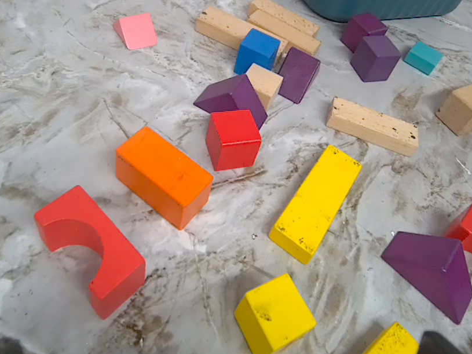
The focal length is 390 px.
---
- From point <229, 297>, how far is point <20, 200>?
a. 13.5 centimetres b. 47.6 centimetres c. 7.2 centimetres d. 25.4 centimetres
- a
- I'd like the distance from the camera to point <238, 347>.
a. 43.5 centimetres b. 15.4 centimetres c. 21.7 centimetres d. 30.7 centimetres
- c
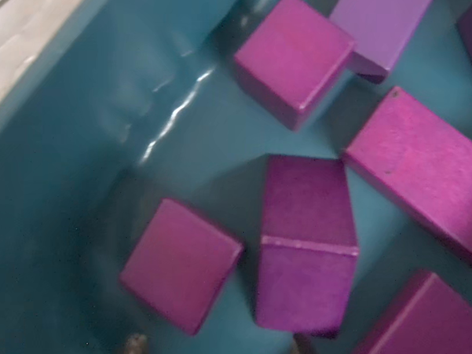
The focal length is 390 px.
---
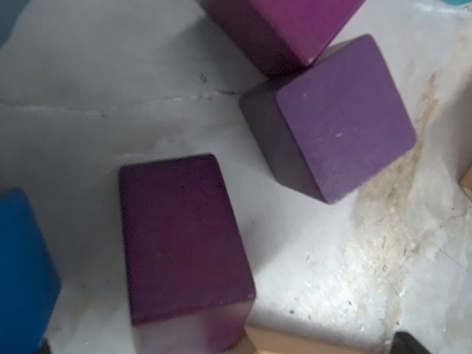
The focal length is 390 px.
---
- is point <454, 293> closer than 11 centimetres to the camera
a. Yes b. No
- b
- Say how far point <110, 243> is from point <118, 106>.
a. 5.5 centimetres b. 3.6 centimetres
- b
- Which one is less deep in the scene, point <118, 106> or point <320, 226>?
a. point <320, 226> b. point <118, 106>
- b
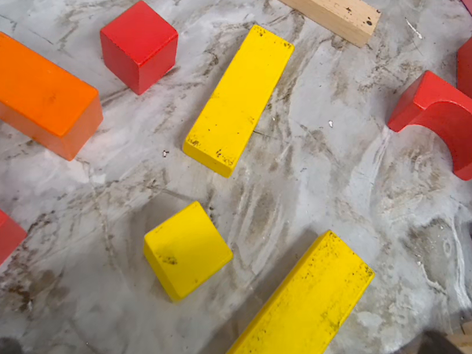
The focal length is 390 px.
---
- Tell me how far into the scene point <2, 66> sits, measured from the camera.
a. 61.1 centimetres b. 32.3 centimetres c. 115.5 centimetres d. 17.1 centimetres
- d
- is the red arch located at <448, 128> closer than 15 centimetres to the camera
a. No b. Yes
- a
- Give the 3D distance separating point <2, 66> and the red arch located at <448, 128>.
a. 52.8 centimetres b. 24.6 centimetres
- b
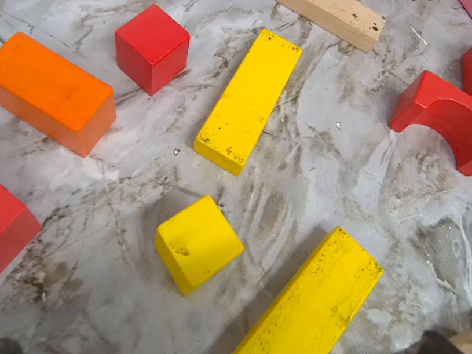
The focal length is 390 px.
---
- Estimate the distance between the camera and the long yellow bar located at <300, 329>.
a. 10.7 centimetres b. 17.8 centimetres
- b
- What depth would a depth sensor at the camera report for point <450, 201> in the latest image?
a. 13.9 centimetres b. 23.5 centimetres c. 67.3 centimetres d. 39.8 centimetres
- b
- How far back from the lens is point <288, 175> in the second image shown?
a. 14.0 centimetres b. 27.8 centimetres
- a
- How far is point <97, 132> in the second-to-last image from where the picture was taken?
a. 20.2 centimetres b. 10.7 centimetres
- a
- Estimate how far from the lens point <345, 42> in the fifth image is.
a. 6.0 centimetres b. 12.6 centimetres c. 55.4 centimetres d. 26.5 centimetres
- d
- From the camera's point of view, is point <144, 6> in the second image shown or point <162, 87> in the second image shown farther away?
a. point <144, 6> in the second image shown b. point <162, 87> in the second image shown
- b
